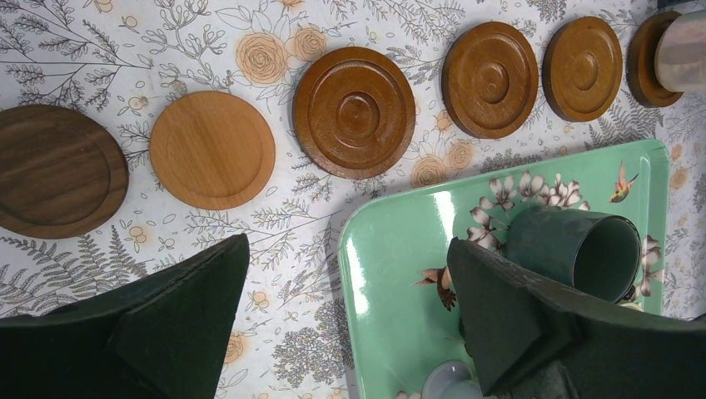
Does the claw lie to the left of the green floral tray at pixel (400, 230) here? Answer: yes
Seen in this image, does the dark brown coaster at pixel (491, 72) lie right or left of the gripper? Answer: right
Would the fingertips end up beyond the green floral tray at pixel (400, 230) if the gripper moved forward exactly 20 centimetres? Answer: yes
Should the green floral tray at pixel (400, 230) go down or up in the frame in order to reach the dark brown coaster at pixel (491, 72)? Answer: up
